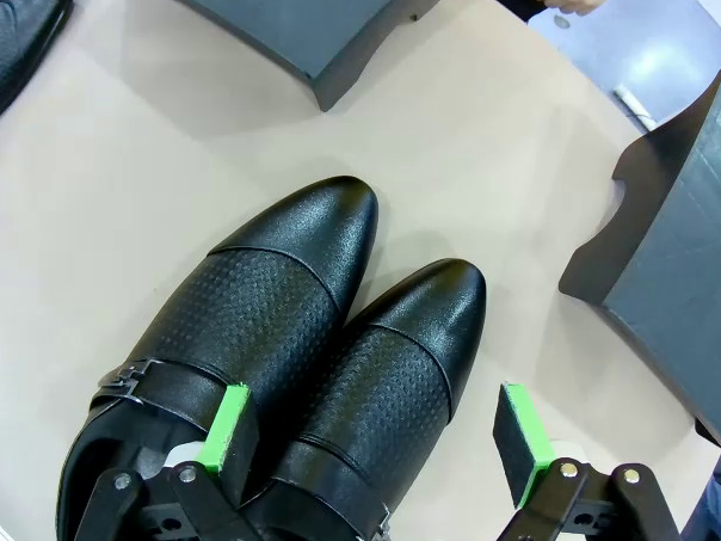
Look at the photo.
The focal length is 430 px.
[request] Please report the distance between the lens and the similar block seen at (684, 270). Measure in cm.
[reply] 22.8
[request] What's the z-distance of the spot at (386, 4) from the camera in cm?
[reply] 21.8
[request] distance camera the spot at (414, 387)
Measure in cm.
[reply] 20.6
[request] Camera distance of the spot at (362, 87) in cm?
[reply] 28.9
